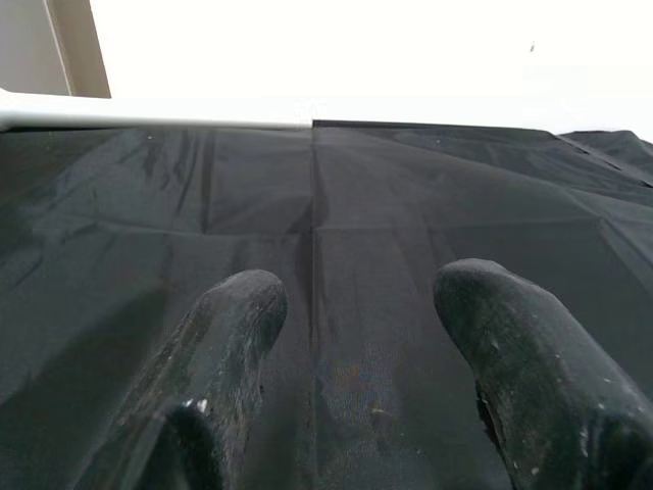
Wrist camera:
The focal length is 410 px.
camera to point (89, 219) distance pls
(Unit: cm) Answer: ~31.8 cm
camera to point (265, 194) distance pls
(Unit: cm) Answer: ~36.6 cm
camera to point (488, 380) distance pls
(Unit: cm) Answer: ~7.8 cm
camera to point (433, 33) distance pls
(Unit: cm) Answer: ~46.7 cm
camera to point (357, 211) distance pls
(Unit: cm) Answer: ~35.3 cm
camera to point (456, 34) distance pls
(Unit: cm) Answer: ~47.0 cm
